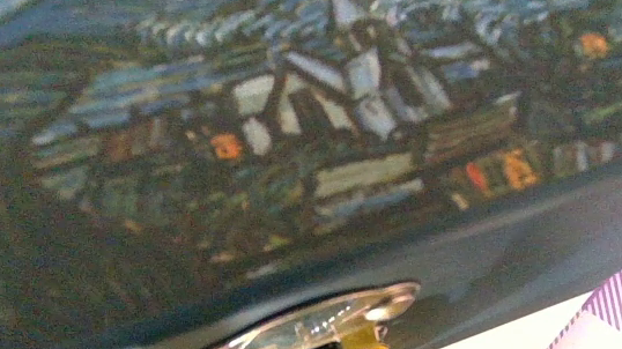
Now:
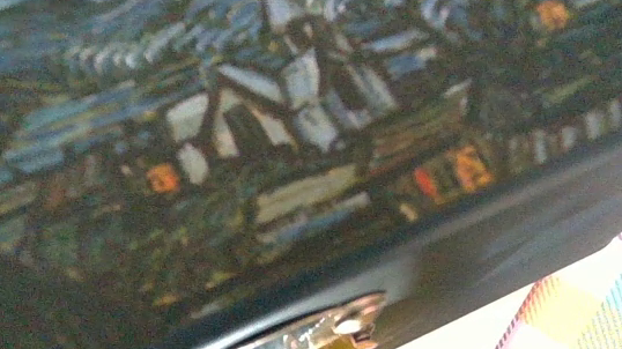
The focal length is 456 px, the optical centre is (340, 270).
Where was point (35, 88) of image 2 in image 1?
moved
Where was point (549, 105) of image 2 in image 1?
moved
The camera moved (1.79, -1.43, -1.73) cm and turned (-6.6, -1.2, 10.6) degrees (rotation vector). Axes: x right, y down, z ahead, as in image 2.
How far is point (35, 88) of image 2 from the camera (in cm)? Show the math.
In image 1: it moved, so can't triangulate
Estimated depth ≈ 5.1 cm
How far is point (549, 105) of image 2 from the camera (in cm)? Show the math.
In image 1: it moved, so can't triangulate
Estimated depth ≈ 5.3 cm
